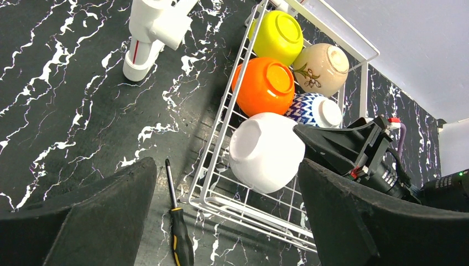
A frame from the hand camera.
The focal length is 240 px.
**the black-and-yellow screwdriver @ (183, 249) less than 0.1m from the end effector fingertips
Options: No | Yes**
No

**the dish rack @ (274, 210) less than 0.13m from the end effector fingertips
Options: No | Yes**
No

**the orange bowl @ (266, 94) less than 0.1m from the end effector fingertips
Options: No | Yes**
No

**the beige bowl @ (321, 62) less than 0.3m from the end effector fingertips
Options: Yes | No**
No

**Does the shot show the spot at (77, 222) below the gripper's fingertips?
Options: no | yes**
yes

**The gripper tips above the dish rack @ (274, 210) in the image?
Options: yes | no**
yes

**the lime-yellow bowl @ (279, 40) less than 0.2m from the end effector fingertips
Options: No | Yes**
No

